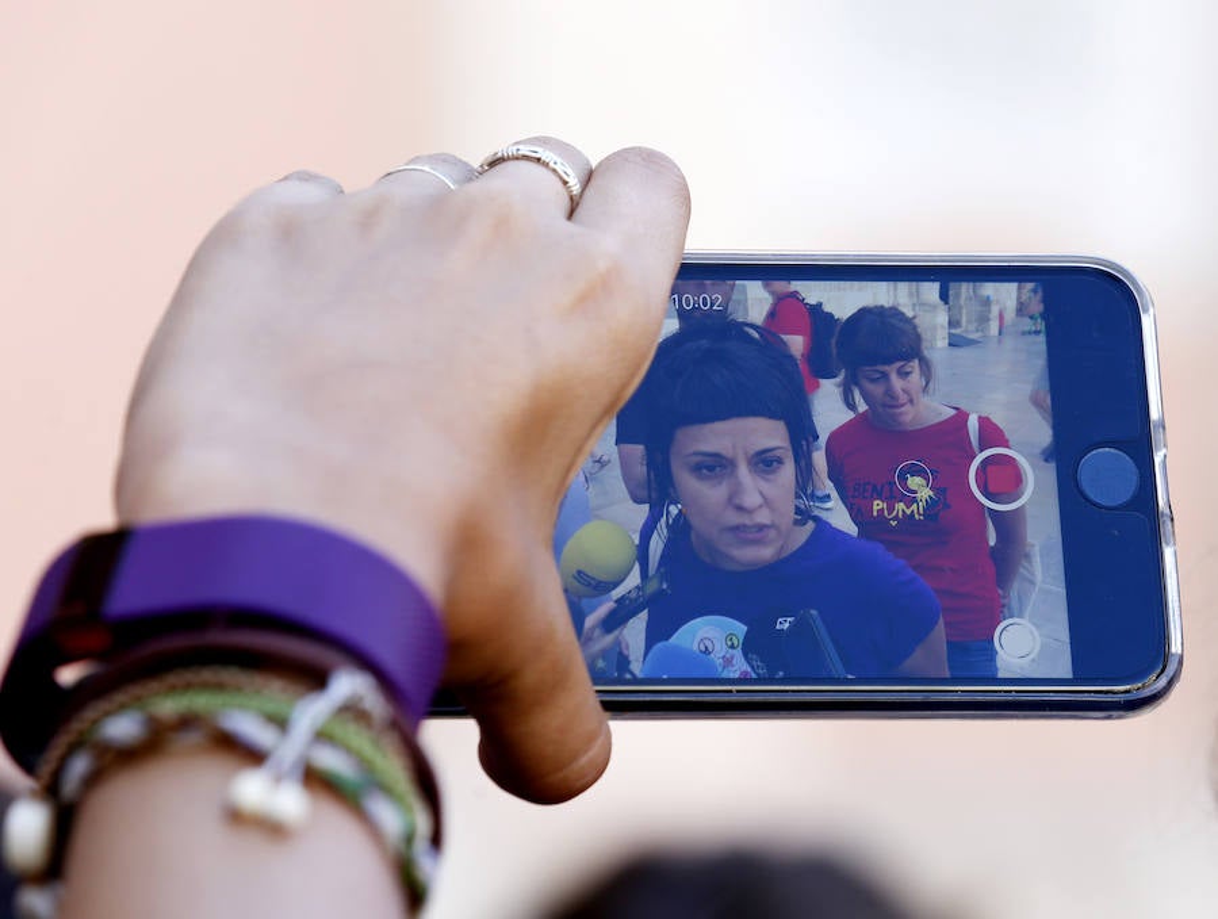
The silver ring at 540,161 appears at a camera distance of 31.2 cm.
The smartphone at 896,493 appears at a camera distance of 39.1 cm.
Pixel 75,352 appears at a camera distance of 46.2 cm.
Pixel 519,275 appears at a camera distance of 28.6 cm.
